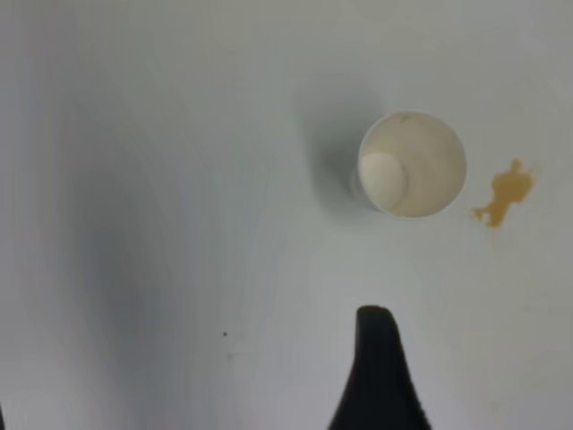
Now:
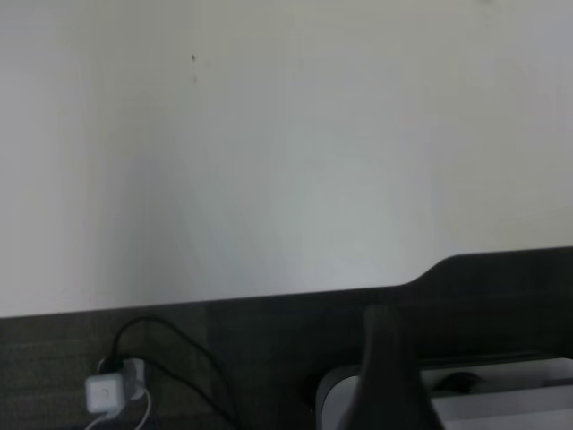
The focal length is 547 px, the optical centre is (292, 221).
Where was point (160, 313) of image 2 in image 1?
out of view
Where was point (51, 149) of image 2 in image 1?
out of view
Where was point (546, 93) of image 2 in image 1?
[557, 310]
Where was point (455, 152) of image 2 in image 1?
[481, 383]
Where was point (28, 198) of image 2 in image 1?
out of view
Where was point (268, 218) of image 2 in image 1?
out of view
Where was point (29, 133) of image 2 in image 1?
out of view
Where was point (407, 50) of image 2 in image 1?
[420, 290]
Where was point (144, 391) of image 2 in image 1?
out of view
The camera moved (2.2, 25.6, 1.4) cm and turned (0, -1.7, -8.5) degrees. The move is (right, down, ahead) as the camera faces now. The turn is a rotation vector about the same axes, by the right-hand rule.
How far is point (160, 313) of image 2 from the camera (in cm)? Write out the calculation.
In image 1: out of view, so can't triangulate
Estimated depth ~ 133.7 cm
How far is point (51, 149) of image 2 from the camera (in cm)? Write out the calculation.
In image 1: out of view, so can't triangulate
Estimated depth ~ 51.1 cm
